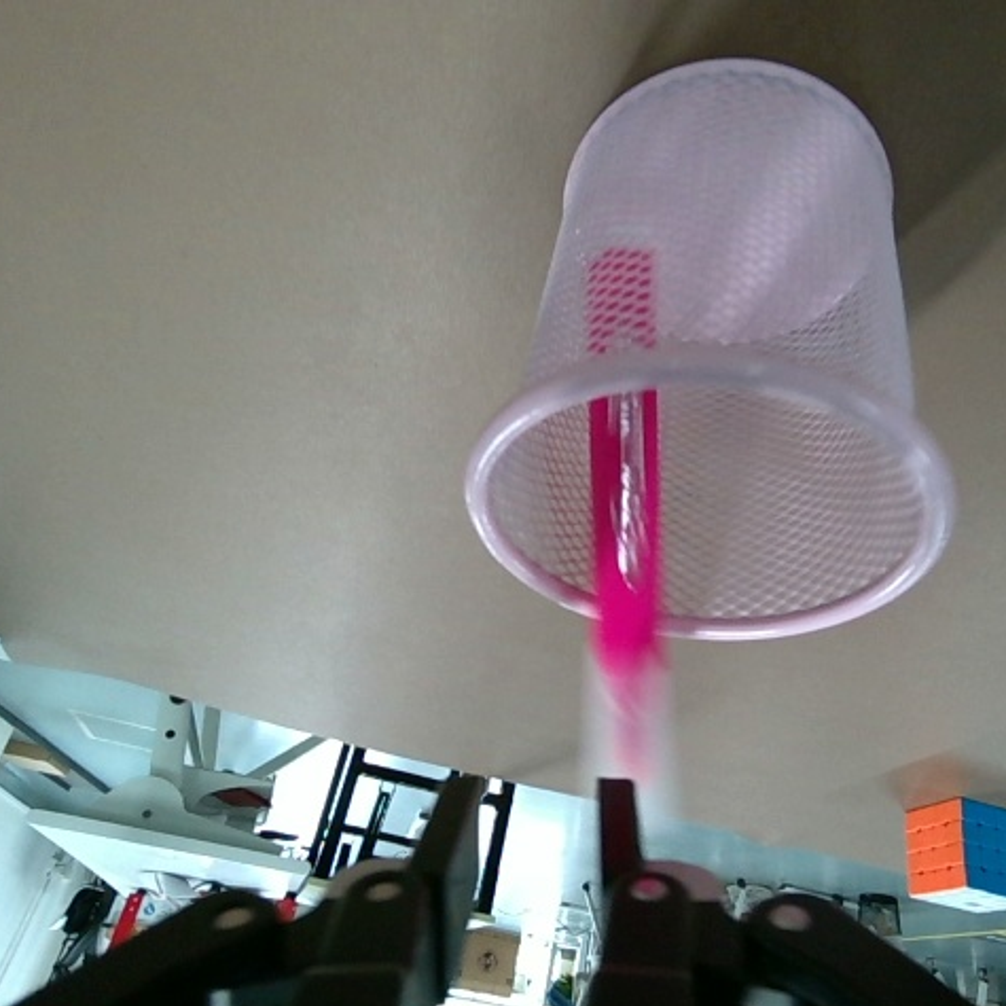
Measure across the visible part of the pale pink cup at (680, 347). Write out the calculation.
Physical size: about 12.2 cm
Edge pixels: (629, 94), (739, 638)
Size in pixels = sqrt((739 - 629)^2 + (638 - 94)^2) = 555 px
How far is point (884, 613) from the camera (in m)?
0.366
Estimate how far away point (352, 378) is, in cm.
27.8
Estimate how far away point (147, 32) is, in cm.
18.5
